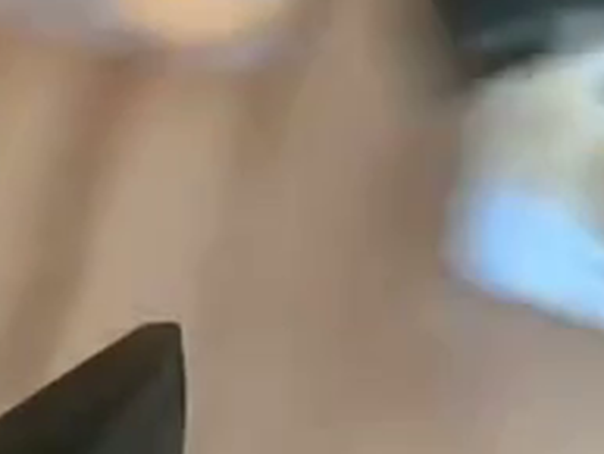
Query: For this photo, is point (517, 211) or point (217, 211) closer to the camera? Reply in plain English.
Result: In this photo, of point (517, 211) and point (217, 211), the one closer to the camera is point (517, 211).
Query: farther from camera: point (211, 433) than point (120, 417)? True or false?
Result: True
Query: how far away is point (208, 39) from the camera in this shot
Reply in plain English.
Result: The distance between the lens and point (208, 39) is 34.1 cm.
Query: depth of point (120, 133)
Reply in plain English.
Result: Relative to the camera, point (120, 133) sits at a depth of 34.2 cm.
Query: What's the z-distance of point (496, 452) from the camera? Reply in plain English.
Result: Point (496, 452) sits 31.1 cm from the camera.
